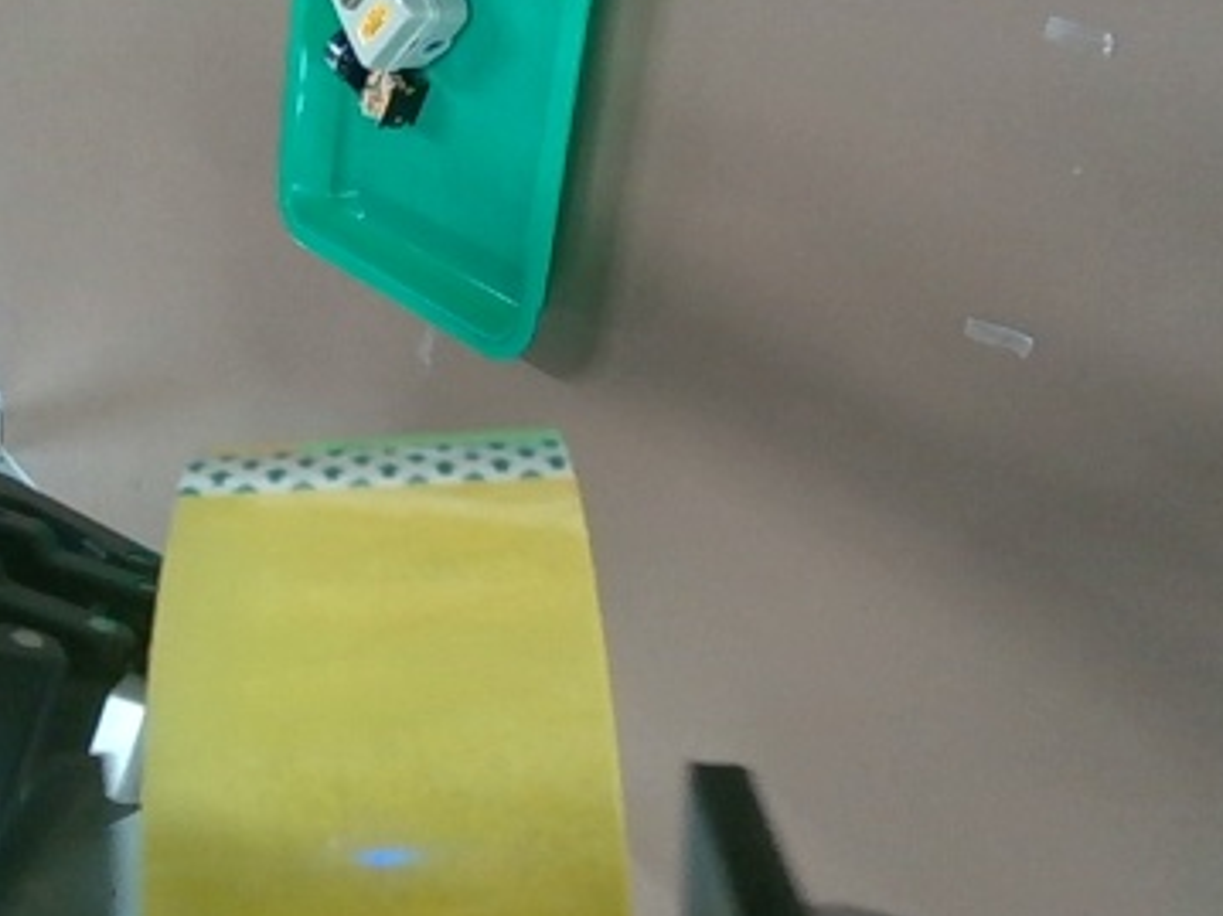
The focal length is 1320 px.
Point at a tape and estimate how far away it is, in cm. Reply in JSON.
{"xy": [383, 675], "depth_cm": 14.7}
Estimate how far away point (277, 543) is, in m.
0.163
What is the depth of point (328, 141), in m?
0.886
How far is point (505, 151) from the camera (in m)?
0.766
